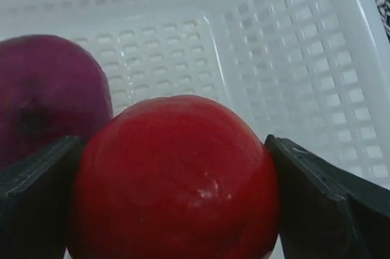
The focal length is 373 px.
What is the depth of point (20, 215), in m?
0.090
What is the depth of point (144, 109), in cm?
11.7
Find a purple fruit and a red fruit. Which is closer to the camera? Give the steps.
Purple fruit: at (30, 100), depth ≈ 15.2 cm
Red fruit: at (174, 197), depth ≈ 9.5 cm
Comparison: 9.5 < 15.2
Answer: red fruit
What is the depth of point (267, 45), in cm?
23.8
